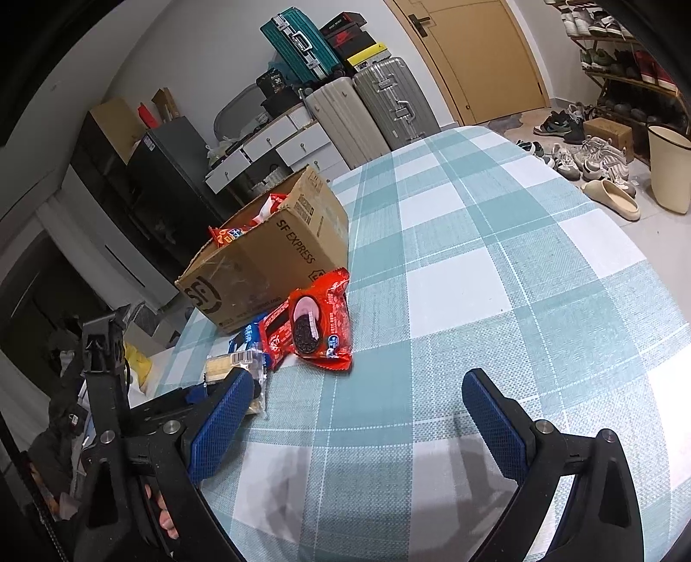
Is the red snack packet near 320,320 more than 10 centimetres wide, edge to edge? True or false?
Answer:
false
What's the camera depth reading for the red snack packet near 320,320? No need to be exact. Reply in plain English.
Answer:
Close to 20 centimetres.
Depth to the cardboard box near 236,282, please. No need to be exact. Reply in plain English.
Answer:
27 centimetres.
